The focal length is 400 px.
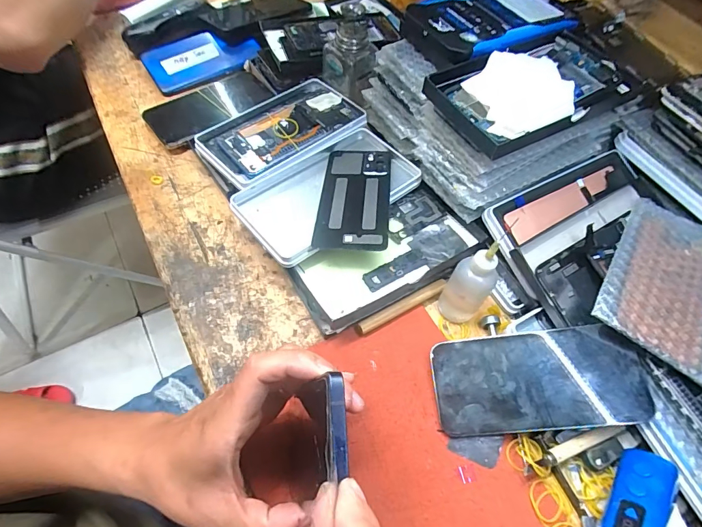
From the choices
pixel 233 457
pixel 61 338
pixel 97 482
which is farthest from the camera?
pixel 61 338

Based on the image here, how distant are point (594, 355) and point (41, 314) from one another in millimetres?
1234

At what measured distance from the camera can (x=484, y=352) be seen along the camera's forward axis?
0.35 metres

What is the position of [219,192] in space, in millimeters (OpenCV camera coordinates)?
(-147, -80, 449)

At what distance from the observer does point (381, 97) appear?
44.7 cm

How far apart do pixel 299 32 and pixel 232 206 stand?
0.997ft

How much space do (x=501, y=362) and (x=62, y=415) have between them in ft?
1.14

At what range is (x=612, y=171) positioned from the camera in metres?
0.42

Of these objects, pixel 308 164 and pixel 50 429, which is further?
pixel 308 164

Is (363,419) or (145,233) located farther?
(145,233)

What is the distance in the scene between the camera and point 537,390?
0.33m

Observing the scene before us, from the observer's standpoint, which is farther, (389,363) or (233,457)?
(389,363)

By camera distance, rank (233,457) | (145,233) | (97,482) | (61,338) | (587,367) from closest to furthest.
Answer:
(233,457) < (97,482) < (587,367) < (145,233) < (61,338)

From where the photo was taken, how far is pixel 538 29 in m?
0.39

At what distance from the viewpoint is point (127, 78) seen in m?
0.53

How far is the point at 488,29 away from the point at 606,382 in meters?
0.33

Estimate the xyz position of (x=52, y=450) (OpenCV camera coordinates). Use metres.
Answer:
(-0.206, 0.128, 0.276)

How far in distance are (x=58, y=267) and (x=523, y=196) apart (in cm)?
119.2

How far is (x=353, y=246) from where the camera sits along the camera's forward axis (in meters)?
0.36

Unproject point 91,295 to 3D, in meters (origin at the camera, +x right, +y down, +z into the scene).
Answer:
(-0.709, 0.086, 1.093)

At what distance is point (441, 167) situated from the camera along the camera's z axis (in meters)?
0.39

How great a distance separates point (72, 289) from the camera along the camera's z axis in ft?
3.56

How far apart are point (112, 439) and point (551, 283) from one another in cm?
36.6
